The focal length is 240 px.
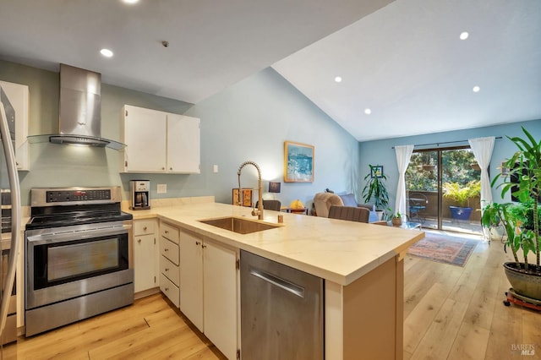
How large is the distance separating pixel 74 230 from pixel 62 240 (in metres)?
0.10

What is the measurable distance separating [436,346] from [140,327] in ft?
7.60

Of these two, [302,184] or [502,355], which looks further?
[302,184]

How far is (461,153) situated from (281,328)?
619 centimetres

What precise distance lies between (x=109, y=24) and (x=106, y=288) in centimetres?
218

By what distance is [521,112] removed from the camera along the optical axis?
4320mm

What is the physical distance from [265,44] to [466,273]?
3.67 m

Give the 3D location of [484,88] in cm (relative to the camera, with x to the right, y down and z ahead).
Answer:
(349, -149, 386)

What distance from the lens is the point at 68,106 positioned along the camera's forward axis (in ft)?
7.57

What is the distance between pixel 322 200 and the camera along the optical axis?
4.82m

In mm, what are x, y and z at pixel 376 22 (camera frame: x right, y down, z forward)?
(1399, -2079, 3121)

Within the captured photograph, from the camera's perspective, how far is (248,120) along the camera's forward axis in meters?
4.21

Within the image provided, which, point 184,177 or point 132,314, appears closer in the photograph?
point 132,314

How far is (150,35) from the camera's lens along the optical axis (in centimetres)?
185

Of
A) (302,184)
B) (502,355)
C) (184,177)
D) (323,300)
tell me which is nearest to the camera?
(323,300)

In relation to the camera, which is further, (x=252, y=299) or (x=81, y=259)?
(x=81, y=259)

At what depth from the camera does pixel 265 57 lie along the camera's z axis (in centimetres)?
220

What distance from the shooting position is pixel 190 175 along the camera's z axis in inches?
134

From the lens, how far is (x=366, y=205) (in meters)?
6.00

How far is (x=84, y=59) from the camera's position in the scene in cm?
220

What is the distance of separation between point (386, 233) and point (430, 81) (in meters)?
3.71

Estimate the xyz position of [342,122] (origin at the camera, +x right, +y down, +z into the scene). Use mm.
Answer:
(1869, -1476, 6121)

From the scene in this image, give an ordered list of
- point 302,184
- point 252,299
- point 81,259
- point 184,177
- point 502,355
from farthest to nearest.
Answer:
point 302,184 > point 184,177 > point 81,259 > point 502,355 > point 252,299
